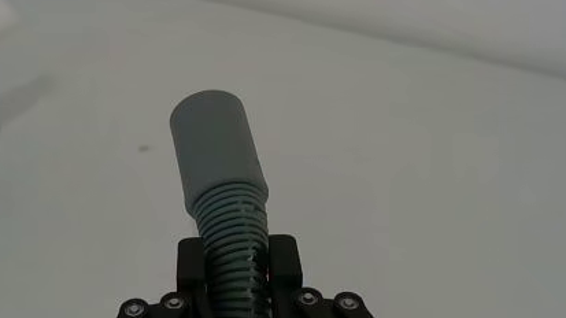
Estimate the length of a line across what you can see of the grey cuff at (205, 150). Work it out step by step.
Real span ≈ 2.7 cm
Endpoints: (176, 157), (253, 140)
Span in the image = √((253 - 176)² + (157 - 140)²) = 79 px
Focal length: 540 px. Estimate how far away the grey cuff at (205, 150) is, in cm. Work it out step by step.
Depth = focal length × real span / span in the image = 540 × 2.7 / 79 = 18.5 cm
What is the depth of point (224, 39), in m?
0.349
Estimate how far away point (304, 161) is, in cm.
28.7
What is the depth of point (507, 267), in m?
0.244
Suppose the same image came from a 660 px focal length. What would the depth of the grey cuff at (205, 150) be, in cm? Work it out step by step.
Depth = focal length × real span / span in the image = 660 × 2.7 / 79 = 22.6 cm
